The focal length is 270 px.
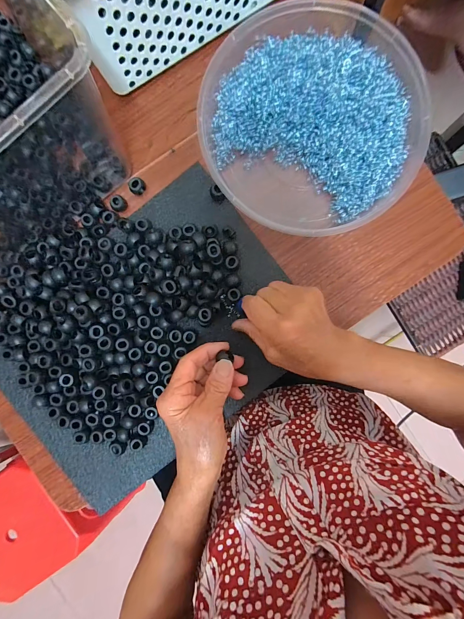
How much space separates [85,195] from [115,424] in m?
0.255

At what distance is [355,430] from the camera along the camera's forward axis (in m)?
0.334

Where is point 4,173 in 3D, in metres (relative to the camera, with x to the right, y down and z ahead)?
(-0.257, -0.149, 0.331)

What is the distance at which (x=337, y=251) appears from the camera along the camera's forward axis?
32.7cm

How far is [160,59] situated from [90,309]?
0.279 metres

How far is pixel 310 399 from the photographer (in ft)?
1.182

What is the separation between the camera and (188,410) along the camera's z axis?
0.234 metres

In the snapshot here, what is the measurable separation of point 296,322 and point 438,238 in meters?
0.226

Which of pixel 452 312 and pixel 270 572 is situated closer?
pixel 270 572

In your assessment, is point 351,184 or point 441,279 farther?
point 441,279

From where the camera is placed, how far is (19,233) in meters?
0.321

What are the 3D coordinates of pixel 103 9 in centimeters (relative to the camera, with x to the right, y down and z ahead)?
(-10.7, -24.6, 25.6)

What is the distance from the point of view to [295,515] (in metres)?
0.223

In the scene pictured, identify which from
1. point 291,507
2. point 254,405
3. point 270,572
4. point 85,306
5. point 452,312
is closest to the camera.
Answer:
point 270,572

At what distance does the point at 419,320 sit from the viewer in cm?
52.2

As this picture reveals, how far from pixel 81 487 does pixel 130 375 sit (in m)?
0.147

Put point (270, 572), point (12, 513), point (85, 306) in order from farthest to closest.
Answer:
1. point (12, 513)
2. point (85, 306)
3. point (270, 572)

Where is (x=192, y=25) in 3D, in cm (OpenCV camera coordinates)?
(-4.0, -28.9, 31.4)

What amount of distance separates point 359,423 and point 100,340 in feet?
1.072

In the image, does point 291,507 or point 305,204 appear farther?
point 305,204

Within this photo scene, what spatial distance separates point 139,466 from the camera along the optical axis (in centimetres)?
30.1

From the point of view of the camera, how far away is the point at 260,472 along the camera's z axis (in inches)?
11.30

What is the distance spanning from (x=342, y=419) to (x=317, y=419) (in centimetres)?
3.6
